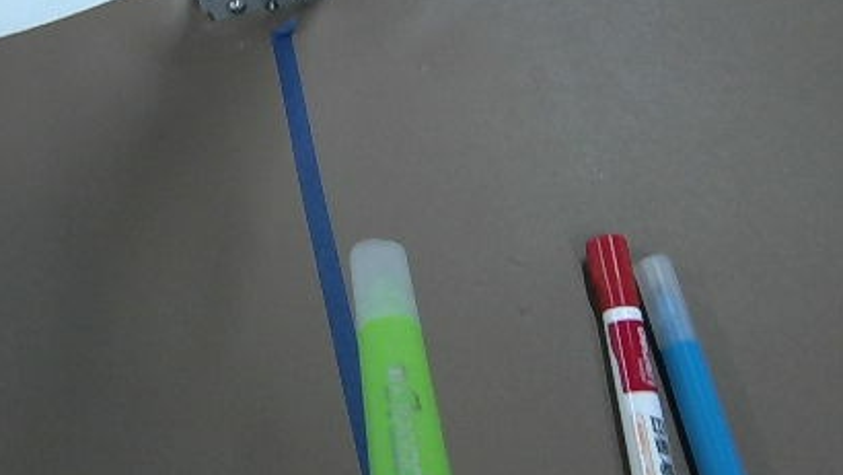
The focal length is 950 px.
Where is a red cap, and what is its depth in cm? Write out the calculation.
Position in the image: (605, 251)
Edge pixels: (604, 234), (618, 305)
Span in the image = sqrt((618 - 604)**2 + (305 - 234)**2) = 72 px
Real span ~ 2.9 cm
Depth = focal length * real span / span in the image = 950 * 2.9 / 72 = 38.3 cm
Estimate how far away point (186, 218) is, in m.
0.43
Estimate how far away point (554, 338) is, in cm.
38.2
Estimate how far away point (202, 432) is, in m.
0.38
